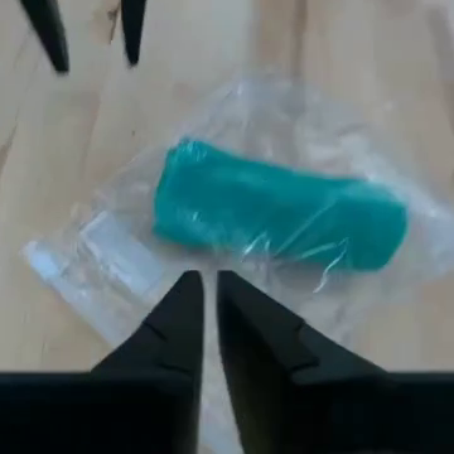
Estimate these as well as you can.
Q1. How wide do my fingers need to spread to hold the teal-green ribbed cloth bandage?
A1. 43 millimeters.

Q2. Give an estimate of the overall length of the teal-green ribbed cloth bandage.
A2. 115 millimeters.

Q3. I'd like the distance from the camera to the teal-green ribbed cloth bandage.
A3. 190 millimeters.

